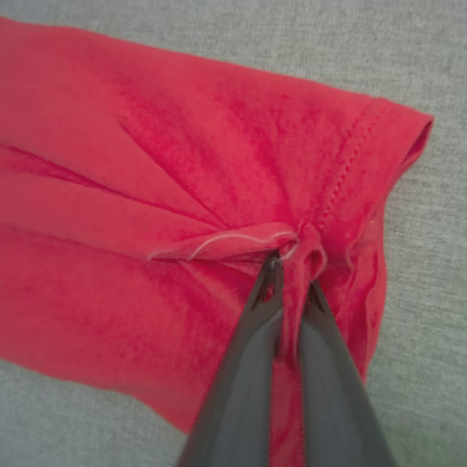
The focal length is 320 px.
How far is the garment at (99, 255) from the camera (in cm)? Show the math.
True span ≈ 13.2 cm
Opposite edges: (70, 379), (150, 47)
Span in the image = √((150 − 70)² + (379 − 47)²) = 342 px
Distance from the camera = focal length × true span / span in the image = 320 × 13.2 / 342 = 12.4 cm
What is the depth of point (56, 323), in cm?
12.5
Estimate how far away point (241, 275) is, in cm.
11.0
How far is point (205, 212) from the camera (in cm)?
11.2
